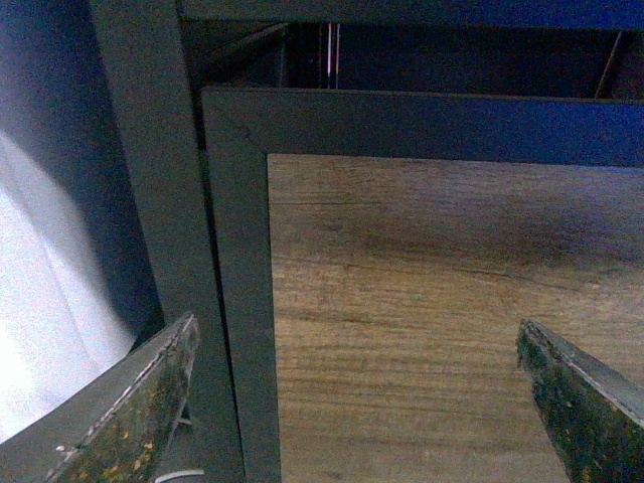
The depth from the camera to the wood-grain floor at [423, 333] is 249mm.
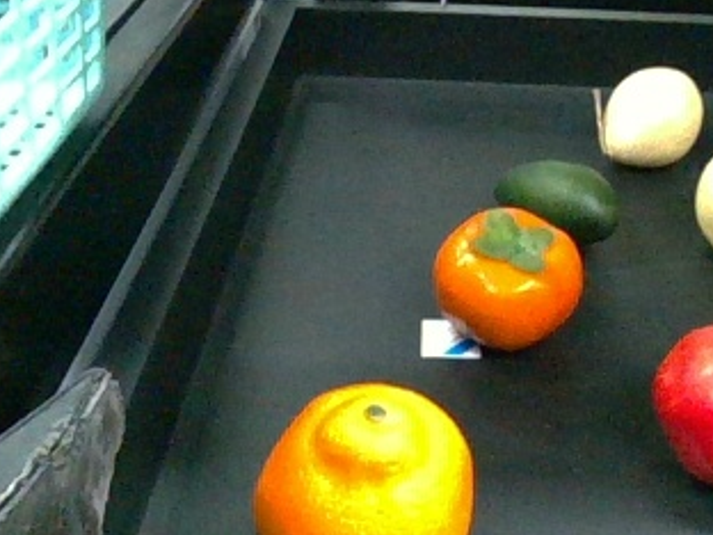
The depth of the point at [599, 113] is 832mm.
